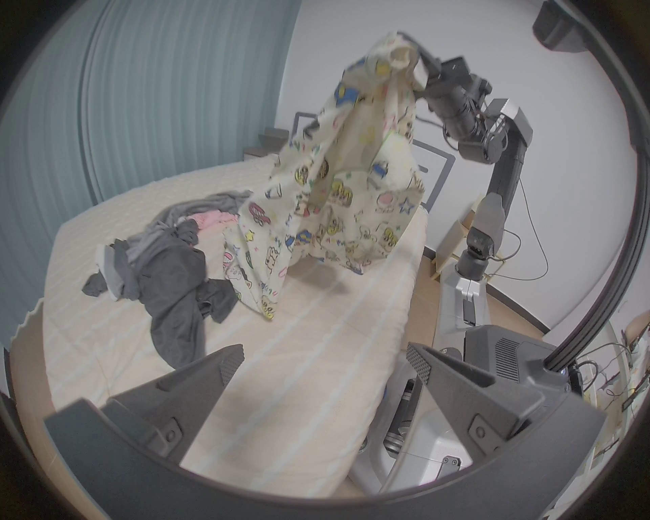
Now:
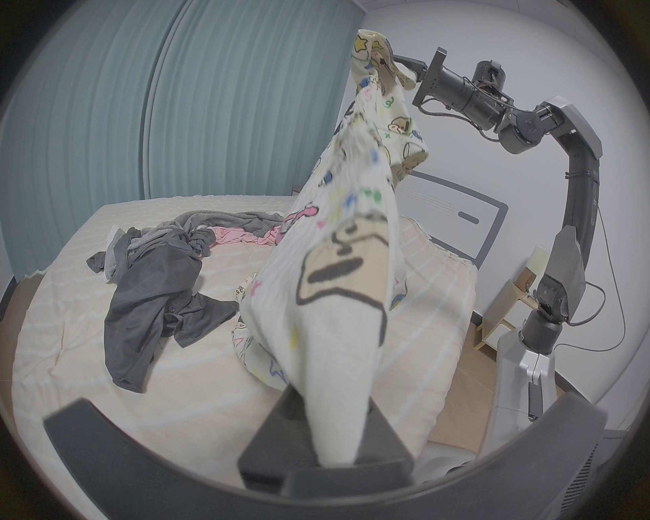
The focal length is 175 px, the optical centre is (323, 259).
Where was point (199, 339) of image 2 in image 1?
[230, 312]
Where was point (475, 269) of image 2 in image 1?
[425, 213]
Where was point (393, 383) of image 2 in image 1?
[369, 307]
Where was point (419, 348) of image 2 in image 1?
[383, 281]
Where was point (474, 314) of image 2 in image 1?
[427, 250]
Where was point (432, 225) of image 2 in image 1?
hidden
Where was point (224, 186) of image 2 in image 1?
[174, 165]
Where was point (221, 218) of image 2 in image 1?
[198, 205]
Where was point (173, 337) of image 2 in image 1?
[209, 319]
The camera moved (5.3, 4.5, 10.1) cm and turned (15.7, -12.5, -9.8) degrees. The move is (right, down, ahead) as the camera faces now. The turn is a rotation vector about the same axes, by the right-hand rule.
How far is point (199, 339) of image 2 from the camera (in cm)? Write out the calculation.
Same point in image 1: (230, 312)
Lens distortion: too large to triangulate
Depth ≈ 23.6 cm
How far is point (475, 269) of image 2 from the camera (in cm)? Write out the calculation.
Same point in image 1: (425, 213)
Lens distortion: too large to triangulate
Depth ≈ 88.7 cm
